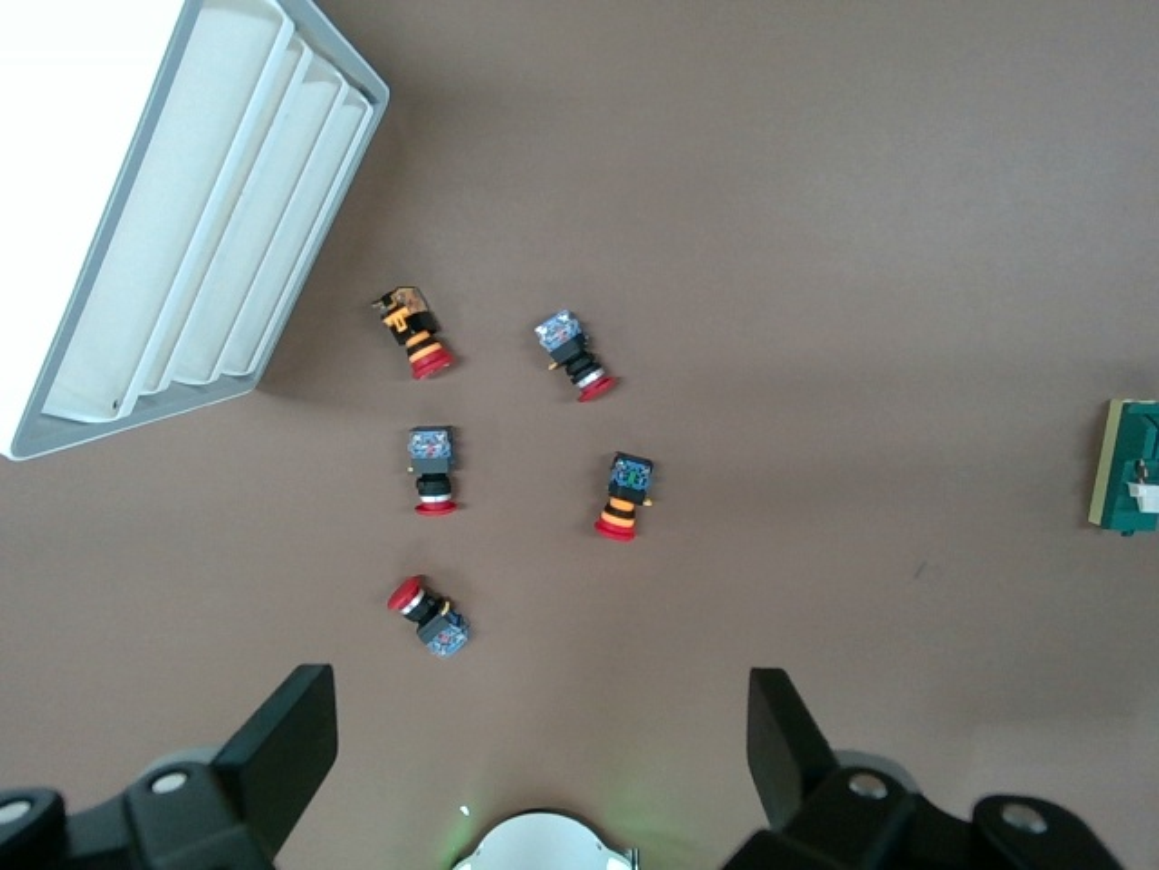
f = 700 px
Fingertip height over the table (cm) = 48
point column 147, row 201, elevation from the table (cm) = 26
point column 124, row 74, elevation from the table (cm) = 28
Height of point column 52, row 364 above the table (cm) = 28
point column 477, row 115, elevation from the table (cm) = 0
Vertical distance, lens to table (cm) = 63
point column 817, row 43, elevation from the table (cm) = 0
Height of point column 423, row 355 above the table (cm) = 3
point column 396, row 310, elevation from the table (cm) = 3
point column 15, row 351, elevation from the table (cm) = 28
